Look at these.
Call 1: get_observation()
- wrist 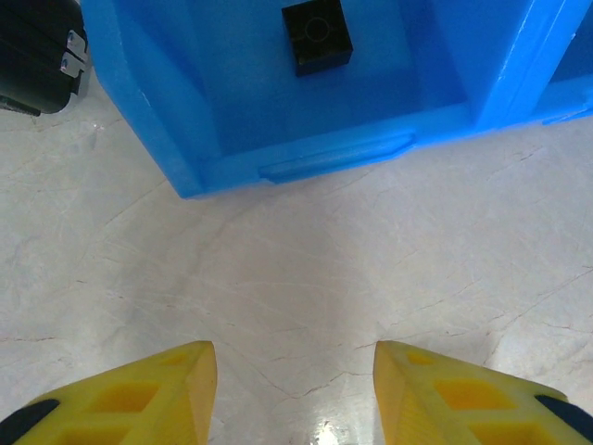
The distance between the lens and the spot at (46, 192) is 22.7 centimeters.
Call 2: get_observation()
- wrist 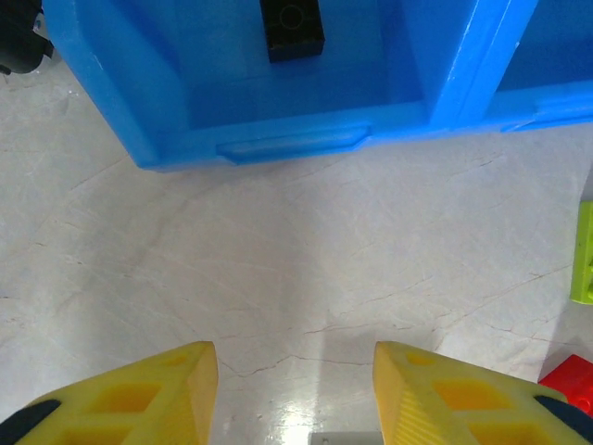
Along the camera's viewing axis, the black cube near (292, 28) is 20.1 centimeters out.
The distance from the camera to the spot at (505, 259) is 22.9 centimeters.
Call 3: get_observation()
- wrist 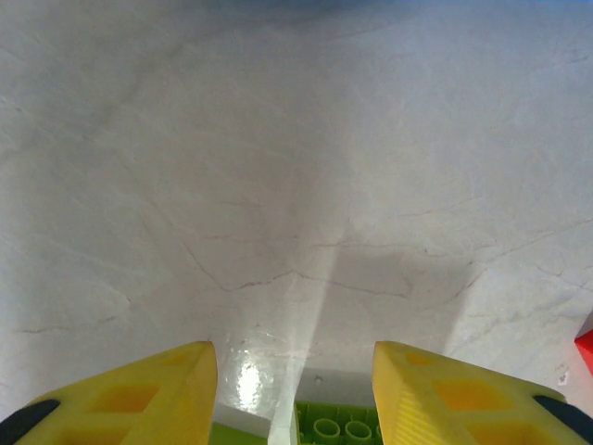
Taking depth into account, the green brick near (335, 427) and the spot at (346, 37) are 18.7 centimeters apart.
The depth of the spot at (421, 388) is 6.8 centimeters.
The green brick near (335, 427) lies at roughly 17.7 centimeters from the camera.
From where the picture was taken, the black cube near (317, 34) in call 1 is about 19.7 centimeters away.
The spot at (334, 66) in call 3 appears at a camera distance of 16.9 centimeters.
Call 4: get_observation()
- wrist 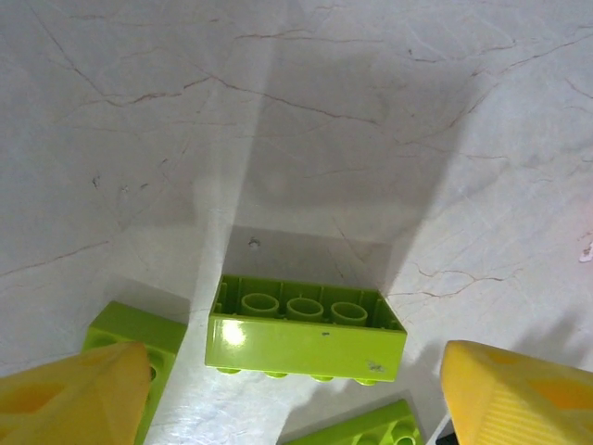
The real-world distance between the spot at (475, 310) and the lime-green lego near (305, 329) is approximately 8.2 centimeters.
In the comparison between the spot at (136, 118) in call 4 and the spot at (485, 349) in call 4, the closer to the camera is the spot at (485, 349) in call 4.
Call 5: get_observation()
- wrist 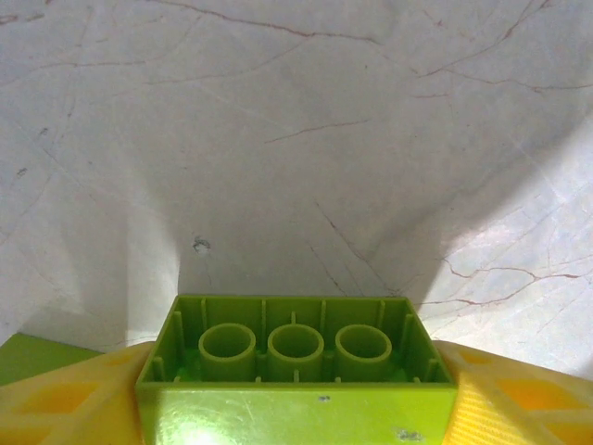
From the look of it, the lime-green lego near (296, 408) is 7.3 centimeters from the camera.
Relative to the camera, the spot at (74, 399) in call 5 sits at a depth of 7.0 centimeters.
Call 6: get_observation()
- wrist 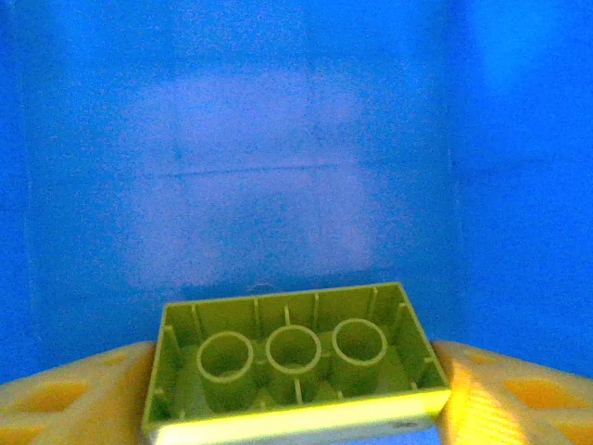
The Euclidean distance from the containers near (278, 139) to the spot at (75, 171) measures 5.9 centimeters.
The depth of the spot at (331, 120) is 11.0 centimeters.
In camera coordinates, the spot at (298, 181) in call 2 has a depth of 22.8 centimeters.
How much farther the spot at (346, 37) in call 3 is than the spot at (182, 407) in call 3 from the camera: 9.9 centimeters.
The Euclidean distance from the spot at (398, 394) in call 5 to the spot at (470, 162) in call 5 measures 5.5 centimeters.
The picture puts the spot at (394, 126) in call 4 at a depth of 13.1 centimeters.
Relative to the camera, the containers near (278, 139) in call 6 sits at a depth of 10.8 centimeters.
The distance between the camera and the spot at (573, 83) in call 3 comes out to 17.6 centimeters.
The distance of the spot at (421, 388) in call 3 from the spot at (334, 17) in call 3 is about 15.9 centimeters.
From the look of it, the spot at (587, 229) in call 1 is 22.1 centimeters from the camera.
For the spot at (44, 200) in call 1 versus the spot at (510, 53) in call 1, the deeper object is the spot at (44, 200) in call 1.
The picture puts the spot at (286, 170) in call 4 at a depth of 13.2 centimeters.
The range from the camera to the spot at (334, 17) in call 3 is 16.6 centimeters.
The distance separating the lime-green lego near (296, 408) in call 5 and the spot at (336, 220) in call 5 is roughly 4.4 centimeters.
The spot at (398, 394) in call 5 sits 7.2 centimeters from the camera.
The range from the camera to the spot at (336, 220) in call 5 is 9.1 centimeters.
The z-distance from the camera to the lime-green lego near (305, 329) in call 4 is 11.5 centimeters.
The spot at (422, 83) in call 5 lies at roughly 8.0 centimeters from the camera.
